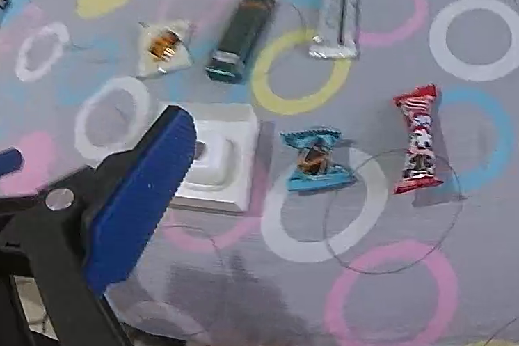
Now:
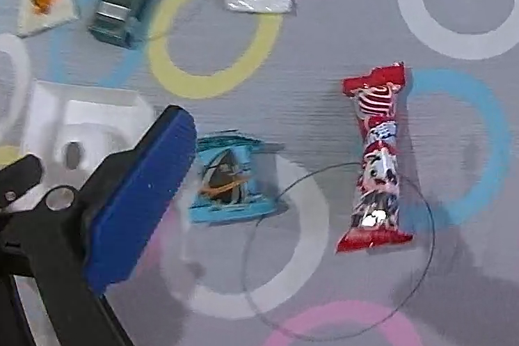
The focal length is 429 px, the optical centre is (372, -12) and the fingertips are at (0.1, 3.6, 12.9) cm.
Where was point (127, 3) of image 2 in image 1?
[237, 52]
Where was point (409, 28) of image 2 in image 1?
[438, 63]
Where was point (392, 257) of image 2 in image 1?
[432, 209]
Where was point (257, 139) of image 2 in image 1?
[336, 132]
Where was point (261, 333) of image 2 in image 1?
[336, 272]
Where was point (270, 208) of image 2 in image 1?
[346, 178]
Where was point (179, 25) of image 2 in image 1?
[275, 67]
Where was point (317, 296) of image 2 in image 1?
[377, 240]
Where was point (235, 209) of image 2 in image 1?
[322, 178]
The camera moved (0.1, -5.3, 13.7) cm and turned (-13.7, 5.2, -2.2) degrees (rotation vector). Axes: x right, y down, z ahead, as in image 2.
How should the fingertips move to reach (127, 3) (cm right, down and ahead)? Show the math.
Match in image 1: (237, 52)
Lens distortion: too large to triangulate
Estimated depth ≈ 27.9 cm
Right of the camera ≈ -18.0 cm
Down from the camera ≈ 1.1 cm
From the fingertips = (right, down, depth) - fingertips = (-18.0, 1.1, 27.9) - (0.1, 3.6, 12.9) = (-18.1, -2.5, 15.0) cm
Is that point where the fingertips would close? no
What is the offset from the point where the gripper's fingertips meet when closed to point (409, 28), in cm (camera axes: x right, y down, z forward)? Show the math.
Match in image 1: (438, 63)
Lens distortion: small
Without the rotation = (438, 63) rotated by (13.7, -5.2, 2.2) degrees = (397, -39)
Disparity in y = -39 - 28 = -67 px
Pixels from centre = -39 - (-12) = -27 px
Depth = (focal length · move down - pixels from centre · move ahead) / disparity = (429 · (-5.3) - (-27) · 13.7) / (-67) = (-2273.7 - (-369.9)) / (-67) = -1903.8 / (-67) = 28.4 cm
Right of the camera = (x - centre x) · depth / focal length = (409 - 372) · 28.4 / 429 = 2.4 cm
Down from the camera = (y - centre y) · depth / focal length = (28 - (-12)) · 28.4 / 429 = 2.6 cm
From the fingertips = (right, down, depth) - fingertips = (2.4, 2.6, 28.4) - (0.1, 3.6, 12.9) = (2.3, -1.0, 15.5) cm
Is that point where the fingertips would close? no
